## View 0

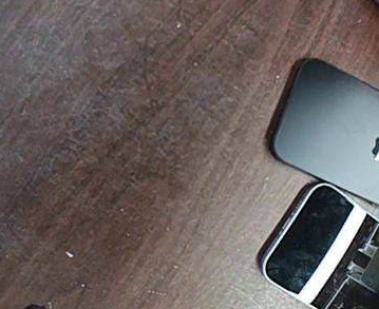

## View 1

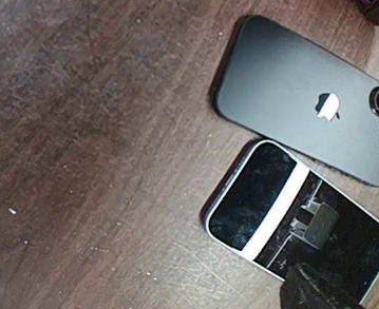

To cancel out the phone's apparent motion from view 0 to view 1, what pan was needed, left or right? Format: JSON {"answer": "left"}
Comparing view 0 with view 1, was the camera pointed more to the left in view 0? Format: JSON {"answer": "yes"}
